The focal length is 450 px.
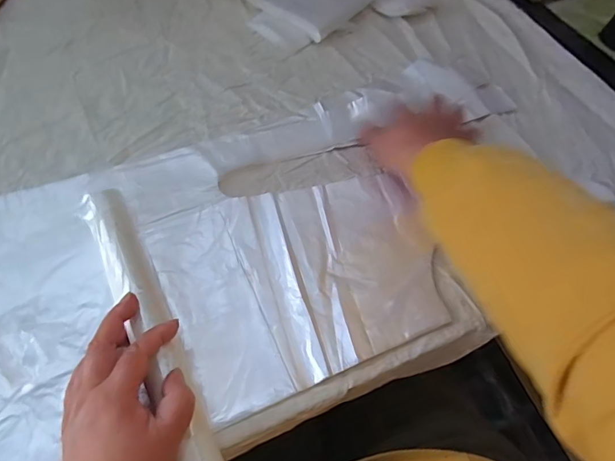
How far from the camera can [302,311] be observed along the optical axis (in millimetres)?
436

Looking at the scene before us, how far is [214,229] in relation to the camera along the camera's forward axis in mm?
469

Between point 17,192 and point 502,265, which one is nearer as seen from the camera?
point 502,265

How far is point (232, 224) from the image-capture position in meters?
0.475

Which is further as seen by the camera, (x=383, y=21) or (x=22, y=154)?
(x=383, y=21)

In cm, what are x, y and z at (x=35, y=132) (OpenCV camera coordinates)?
(-32.8, -11.8, 50.6)

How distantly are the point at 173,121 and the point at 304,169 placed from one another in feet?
0.572

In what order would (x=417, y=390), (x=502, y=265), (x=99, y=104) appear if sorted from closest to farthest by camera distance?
(x=502, y=265)
(x=99, y=104)
(x=417, y=390)

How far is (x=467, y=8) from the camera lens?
73.0 cm

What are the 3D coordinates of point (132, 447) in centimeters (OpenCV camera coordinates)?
(-12.4, 15.3, 30.2)

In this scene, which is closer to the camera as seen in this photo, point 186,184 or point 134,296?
point 134,296

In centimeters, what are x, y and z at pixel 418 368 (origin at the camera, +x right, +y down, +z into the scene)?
(11.2, 14.3, 48.1)

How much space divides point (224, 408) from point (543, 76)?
61.7 cm

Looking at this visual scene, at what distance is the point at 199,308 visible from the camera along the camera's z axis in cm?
42.6

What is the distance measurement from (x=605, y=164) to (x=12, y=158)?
0.710 m

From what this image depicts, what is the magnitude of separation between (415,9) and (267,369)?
0.582m

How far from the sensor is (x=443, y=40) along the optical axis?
0.689 metres

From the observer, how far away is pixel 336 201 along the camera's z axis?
0.514 meters

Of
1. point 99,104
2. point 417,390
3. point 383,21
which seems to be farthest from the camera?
point 383,21

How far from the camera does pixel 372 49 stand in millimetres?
671

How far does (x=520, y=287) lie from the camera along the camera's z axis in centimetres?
32.0

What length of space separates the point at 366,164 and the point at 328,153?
0.046m

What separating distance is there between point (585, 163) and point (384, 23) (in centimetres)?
33.6
